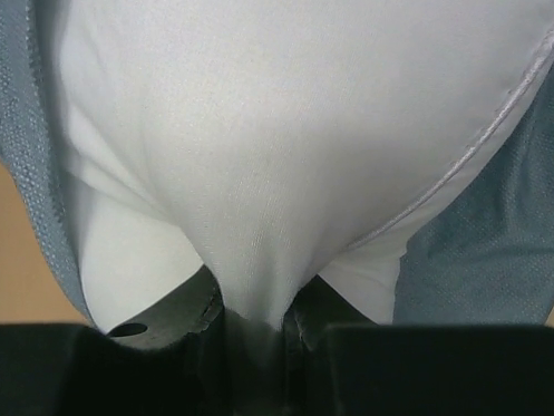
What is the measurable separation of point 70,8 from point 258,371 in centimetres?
13.5

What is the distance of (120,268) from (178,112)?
7.5 cm

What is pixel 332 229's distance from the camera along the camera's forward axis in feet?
0.360

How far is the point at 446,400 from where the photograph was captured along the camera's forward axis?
0.102 ft

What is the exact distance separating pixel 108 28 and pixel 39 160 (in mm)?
61

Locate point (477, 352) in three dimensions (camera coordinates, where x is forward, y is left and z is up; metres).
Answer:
(0.033, -0.015, -0.011)

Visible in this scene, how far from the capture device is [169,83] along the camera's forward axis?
0.113 meters

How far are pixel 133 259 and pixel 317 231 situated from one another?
0.263 ft

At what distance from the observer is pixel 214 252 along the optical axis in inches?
4.21

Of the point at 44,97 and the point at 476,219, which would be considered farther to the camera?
the point at 476,219

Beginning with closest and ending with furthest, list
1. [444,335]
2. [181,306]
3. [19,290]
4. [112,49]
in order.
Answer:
[444,335]
[181,306]
[112,49]
[19,290]

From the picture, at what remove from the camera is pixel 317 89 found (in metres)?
0.106

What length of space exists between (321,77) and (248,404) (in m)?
0.080

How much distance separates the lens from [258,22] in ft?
0.352

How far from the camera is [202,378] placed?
0.066 meters

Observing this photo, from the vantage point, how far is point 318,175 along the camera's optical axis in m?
0.106

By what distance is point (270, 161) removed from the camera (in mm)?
104

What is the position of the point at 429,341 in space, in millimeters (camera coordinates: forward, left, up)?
(34, -12, -10)

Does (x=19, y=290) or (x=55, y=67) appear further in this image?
(x=19, y=290)

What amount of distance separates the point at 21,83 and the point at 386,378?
178 mm

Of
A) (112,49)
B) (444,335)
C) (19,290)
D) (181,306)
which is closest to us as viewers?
(444,335)

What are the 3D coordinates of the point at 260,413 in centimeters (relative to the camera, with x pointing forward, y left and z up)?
(10.8, 0.4, -4.9)

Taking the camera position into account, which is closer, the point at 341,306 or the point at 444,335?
the point at 444,335
